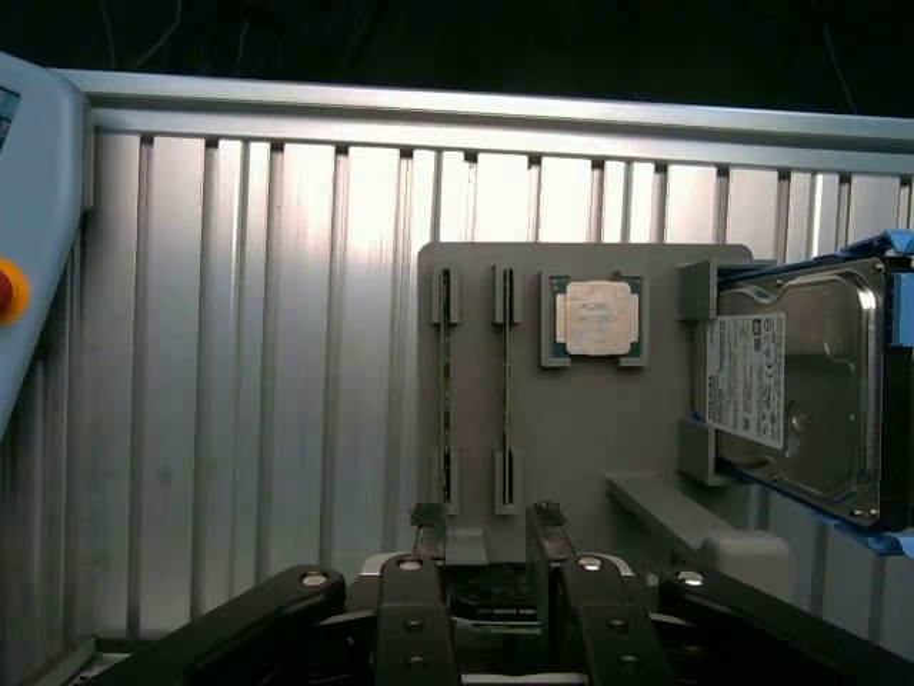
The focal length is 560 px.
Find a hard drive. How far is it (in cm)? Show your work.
Location: (804, 378)
Endpoints: (802, 266), (805, 501)
Apparent span = sqrt((805 - 802)^2 + (501 - 266)^2) = 235 px
Actual span ≈ 10.1 cm
Distance from the camera = focal length * actual span / apparent span = 560 * 10.1 / 235 = 24.1 cm
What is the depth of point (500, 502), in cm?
32.7
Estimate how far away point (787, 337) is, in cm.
24.7
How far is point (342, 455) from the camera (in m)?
0.349
